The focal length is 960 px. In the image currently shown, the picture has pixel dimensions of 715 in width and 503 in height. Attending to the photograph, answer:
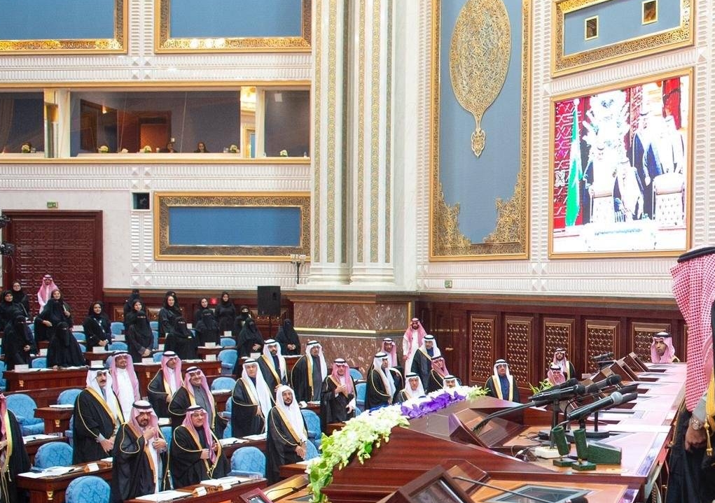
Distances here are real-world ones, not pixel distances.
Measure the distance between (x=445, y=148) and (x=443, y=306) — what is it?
2760mm

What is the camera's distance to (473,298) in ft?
51.5

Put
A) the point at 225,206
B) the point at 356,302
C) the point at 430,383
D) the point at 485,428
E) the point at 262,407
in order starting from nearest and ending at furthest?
the point at 485,428 < the point at 262,407 < the point at 430,383 < the point at 356,302 < the point at 225,206

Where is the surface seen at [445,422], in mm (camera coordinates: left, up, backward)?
(-382, -748, -4175)

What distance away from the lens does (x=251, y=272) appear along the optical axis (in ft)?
63.6

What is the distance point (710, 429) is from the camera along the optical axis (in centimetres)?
427

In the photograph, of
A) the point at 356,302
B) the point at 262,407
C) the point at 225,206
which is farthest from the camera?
the point at 225,206

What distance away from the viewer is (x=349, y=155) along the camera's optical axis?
17.2m

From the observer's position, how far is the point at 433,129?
1688 centimetres

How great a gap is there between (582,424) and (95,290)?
56.1 feet

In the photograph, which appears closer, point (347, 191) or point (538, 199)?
point (538, 199)

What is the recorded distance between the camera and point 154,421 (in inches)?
327

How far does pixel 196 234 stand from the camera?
64.3ft

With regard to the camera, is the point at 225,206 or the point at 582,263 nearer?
the point at 582,263

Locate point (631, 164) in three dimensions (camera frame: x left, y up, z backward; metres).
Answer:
(-3.70, 1.17, -12.86)

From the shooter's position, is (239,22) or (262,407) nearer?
(262,407)

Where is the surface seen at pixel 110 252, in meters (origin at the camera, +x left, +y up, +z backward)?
(5.11, -0.01, -19.87)

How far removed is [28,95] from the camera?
2054 cm

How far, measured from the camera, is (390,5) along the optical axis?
16.8m

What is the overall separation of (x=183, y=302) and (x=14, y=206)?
4.19 metres

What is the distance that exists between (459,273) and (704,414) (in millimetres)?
12022

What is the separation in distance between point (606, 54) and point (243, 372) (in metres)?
6.69

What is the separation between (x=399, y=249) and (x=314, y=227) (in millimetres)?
1631
